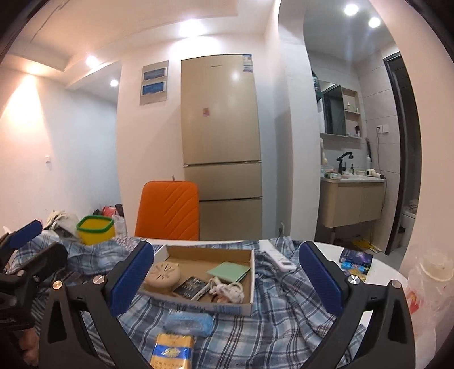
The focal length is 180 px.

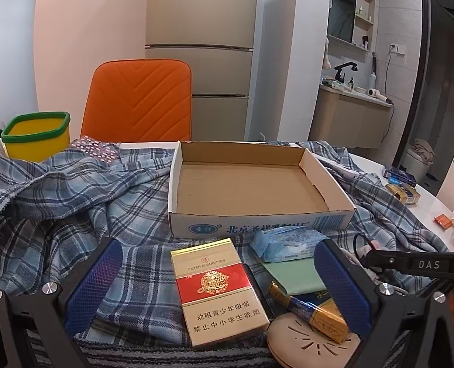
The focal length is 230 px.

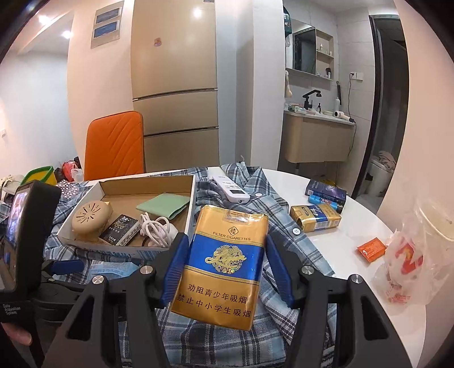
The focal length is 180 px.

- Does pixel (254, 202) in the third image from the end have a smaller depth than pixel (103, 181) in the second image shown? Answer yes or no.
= No.
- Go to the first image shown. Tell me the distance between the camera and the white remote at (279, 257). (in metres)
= 0.40
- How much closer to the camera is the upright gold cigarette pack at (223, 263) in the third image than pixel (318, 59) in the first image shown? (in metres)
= 1.29
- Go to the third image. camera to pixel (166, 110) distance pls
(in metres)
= 0.92
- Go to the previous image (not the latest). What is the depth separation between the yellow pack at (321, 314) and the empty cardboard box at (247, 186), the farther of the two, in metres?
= 0.22
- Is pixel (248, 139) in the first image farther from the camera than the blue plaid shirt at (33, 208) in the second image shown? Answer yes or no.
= Yes.
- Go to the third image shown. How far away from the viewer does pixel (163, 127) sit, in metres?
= 0.97
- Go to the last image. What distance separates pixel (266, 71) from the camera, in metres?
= 0.96
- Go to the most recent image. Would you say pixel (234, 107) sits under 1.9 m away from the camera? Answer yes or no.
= Yes.
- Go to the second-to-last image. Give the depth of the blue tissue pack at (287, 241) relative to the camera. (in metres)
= 0.22
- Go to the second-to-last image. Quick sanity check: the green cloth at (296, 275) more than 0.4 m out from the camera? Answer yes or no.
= No.
